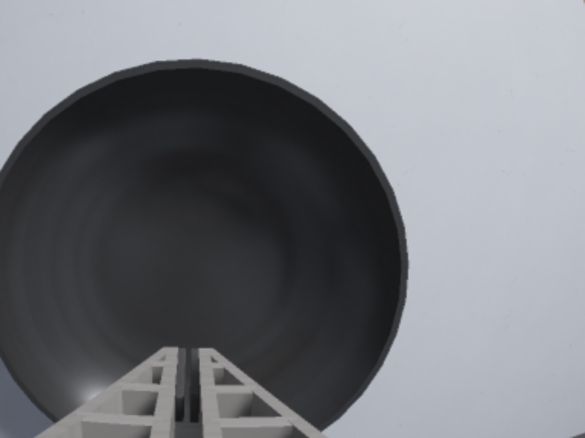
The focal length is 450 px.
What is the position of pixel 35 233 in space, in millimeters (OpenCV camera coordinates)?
(-96, 6, 149)

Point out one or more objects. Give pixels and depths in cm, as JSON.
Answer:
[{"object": "bowl", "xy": [192, 241], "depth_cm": 17.5}]

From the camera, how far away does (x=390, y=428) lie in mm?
216

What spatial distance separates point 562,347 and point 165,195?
24.2cm

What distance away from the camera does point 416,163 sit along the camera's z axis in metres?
0.193

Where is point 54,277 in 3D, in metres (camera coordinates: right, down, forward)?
(-0.094, 0.024, 0.158)

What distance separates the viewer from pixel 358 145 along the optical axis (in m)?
0.149

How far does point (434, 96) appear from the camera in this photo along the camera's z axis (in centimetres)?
19.0

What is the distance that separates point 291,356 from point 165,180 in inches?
3.56

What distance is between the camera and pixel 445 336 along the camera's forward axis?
0.694ft

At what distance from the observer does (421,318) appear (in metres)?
0.206

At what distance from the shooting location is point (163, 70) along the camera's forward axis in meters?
0.133

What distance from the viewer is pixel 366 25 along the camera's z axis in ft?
0.586
